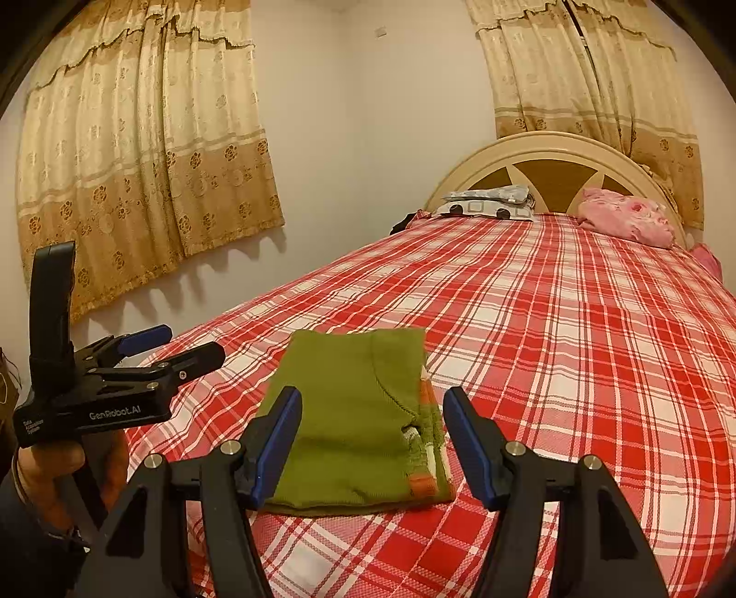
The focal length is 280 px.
[request] Where along the depth axis is point column 491, row 485, counting from the camera in metres?
[reply] It's roughly 0.067 metres from the lens.
[request] Camera-wise, point column 238, row 318 or point column 376, row 326, which is closer?
[reply] Should be point column 376, row 326.
[request] How far is point column 218, row 250 from me, looking through this camera in metres?
[reply] Roughly 1.331 metres.
